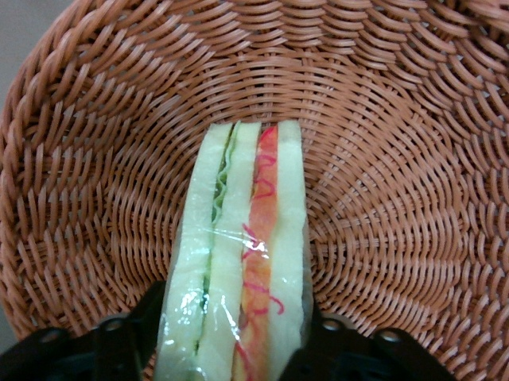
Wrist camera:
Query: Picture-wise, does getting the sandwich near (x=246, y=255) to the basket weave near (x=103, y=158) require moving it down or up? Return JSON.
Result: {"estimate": "up"}
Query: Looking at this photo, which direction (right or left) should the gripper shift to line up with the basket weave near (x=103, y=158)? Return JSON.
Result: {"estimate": "left"}
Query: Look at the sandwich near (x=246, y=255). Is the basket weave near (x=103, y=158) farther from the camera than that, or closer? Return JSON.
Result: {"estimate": "farther"}
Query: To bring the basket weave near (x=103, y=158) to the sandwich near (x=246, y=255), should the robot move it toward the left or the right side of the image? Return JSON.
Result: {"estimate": "right"}
